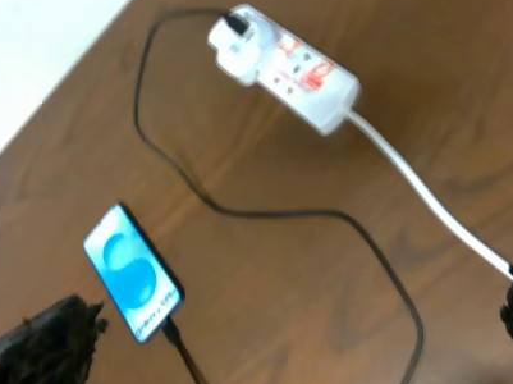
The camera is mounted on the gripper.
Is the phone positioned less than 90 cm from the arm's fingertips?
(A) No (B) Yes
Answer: (B)
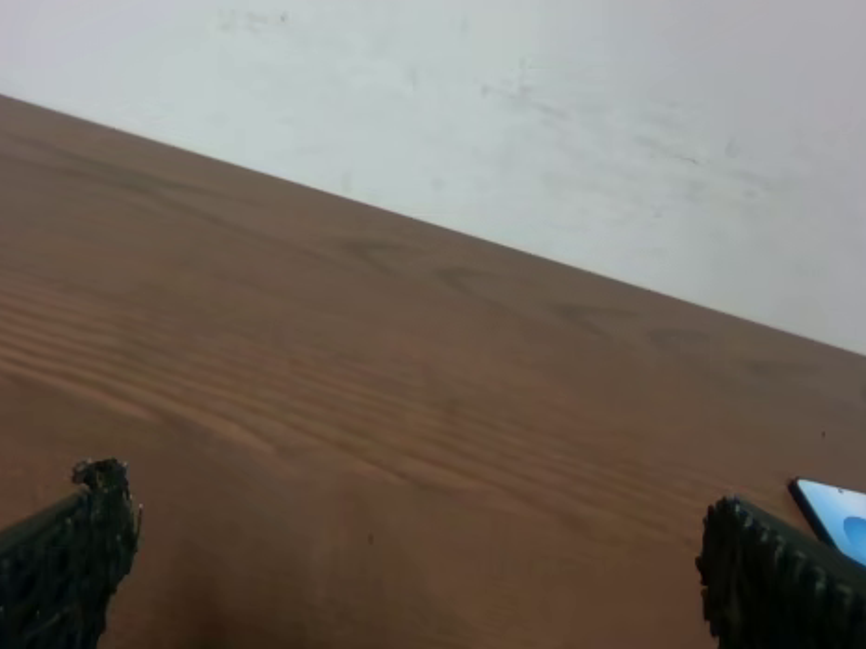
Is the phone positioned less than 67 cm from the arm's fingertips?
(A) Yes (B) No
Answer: (A)
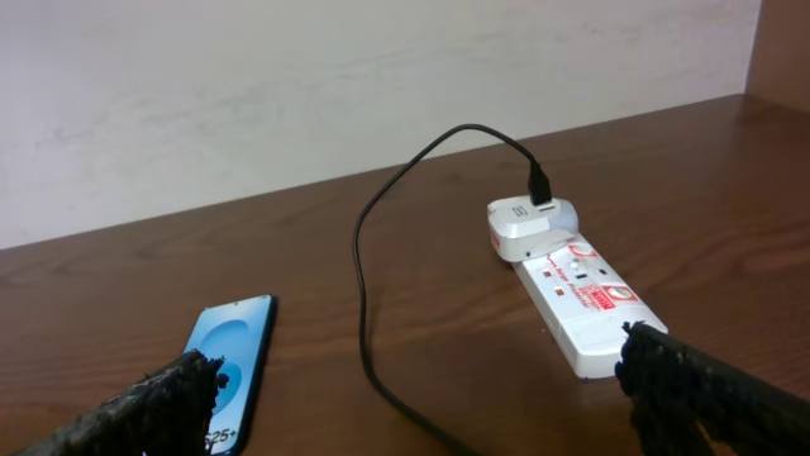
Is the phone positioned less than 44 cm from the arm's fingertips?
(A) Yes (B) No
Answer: (A)
